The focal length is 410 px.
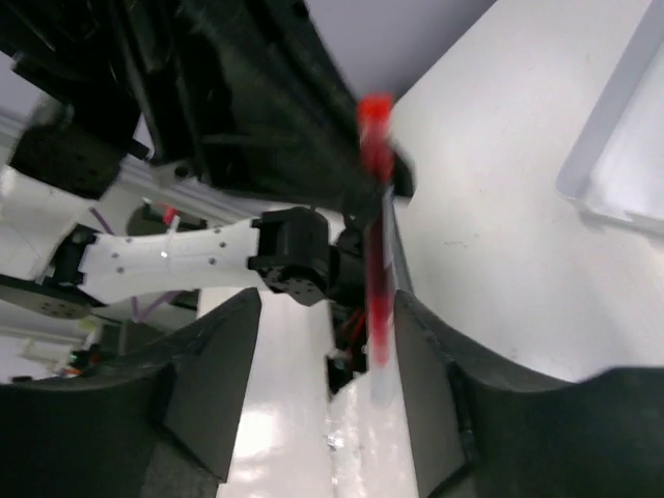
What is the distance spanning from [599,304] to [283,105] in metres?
0.27

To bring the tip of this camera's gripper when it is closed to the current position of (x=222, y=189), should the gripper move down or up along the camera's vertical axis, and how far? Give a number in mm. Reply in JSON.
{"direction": "up", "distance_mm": 43}

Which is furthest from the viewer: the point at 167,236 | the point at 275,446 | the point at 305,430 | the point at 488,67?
the point at 275,446

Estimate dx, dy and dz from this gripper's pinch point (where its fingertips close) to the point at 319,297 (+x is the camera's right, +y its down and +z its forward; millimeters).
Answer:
(-17, 34, 274)

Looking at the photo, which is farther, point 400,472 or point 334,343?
point 334,343

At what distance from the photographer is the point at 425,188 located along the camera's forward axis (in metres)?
0.48

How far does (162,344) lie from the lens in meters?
0.09

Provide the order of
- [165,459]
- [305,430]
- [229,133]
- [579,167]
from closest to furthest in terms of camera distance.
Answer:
1. [165,459]
2. [229,133]
3. [579,167]
4. [305,430]

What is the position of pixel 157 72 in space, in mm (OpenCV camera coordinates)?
(-71, -68, 157)

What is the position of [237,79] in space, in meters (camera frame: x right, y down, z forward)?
(-0.038, -0.060, 0.147)

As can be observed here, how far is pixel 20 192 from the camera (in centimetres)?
28.9

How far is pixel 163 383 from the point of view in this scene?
0.235 feet

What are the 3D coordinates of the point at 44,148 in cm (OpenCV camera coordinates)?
(-18.2, -5.9, 24.6)

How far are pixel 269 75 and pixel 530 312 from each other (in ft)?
0.93

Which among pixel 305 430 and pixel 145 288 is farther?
pixel 305 430

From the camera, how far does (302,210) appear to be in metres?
0.42

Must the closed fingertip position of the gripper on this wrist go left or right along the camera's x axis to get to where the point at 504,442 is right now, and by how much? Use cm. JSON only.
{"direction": "right", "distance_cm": 2.8}

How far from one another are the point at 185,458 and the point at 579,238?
0.32 meters

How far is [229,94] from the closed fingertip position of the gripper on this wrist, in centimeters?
8.6

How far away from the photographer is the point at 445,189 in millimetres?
452

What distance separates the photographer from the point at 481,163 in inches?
16.56

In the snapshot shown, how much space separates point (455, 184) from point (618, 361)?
0.765ft

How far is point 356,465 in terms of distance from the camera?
41.4cm

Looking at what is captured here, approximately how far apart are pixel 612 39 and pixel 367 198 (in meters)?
0.35

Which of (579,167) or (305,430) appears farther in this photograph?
(305,430)

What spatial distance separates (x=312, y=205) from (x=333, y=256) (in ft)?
0.97

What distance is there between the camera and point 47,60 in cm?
20.6
